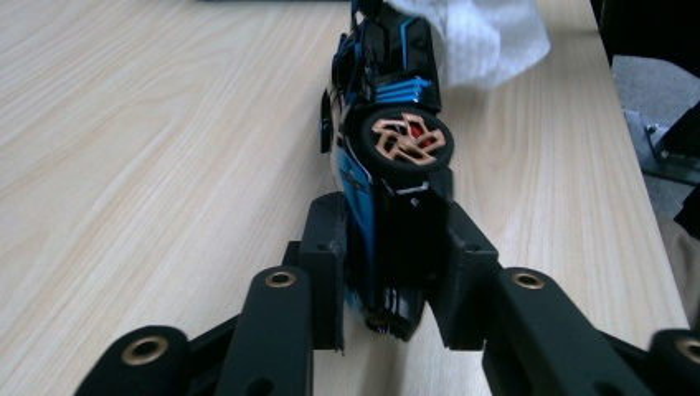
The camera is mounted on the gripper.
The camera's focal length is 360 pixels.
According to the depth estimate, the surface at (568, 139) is 18.3 centimeters from the camera.
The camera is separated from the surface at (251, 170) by 16.0 centimeters.
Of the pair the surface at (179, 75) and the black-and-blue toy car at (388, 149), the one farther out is the surface at (179, 75).
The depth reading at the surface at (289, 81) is 20.2 centimeters.
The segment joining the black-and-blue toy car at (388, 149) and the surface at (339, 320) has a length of 3.7 centimeters.
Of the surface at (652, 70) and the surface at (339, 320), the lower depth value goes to the surface at (339, 320).
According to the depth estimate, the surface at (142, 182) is 15.4 centimeters from the camera.
